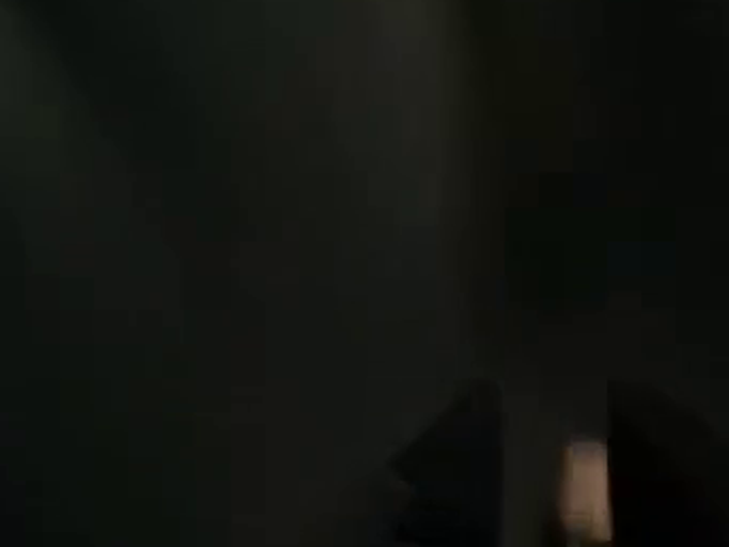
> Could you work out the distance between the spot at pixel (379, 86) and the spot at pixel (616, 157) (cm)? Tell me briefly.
Around 7.9 centimeters.
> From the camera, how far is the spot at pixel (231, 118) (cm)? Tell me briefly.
It's about 23.4 centimeters away.
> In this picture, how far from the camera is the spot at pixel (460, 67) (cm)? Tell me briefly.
It's 21.6 centimeters away.
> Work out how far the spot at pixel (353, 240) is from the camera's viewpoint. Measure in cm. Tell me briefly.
Roughly 20.1 centimeters.
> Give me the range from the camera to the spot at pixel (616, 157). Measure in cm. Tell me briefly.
It's 18.7 centimeters away.
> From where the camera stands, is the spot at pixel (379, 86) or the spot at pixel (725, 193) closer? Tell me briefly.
Should be the spot at pixel (725, 193).
